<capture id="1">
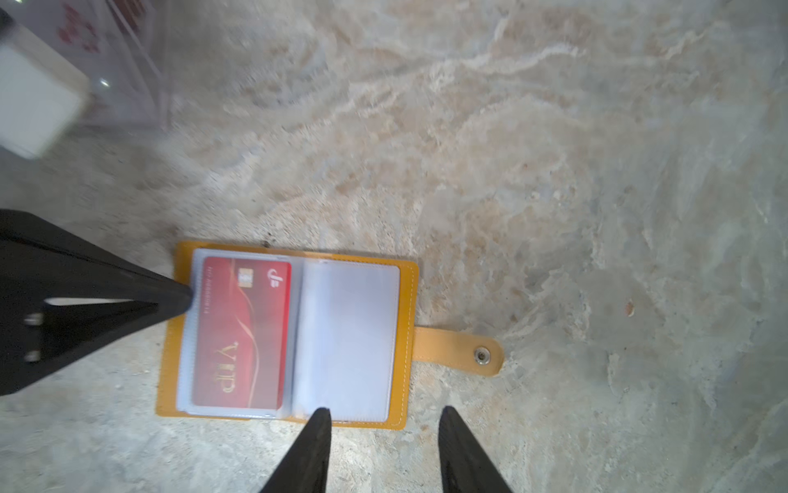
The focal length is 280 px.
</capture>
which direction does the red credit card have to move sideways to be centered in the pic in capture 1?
right
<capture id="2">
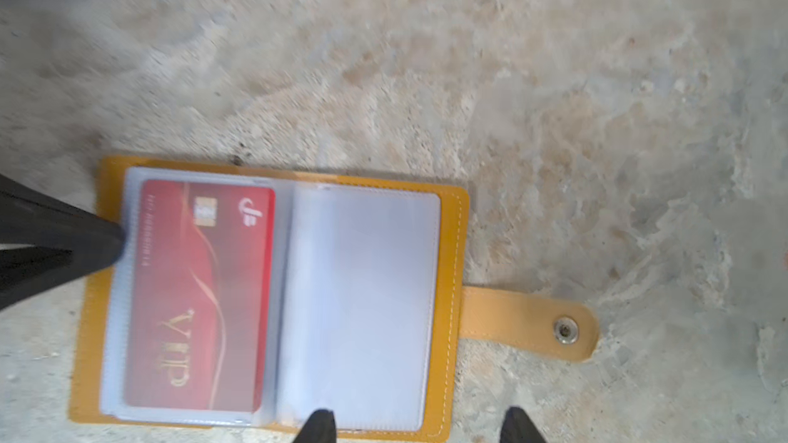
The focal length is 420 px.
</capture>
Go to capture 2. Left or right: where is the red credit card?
left
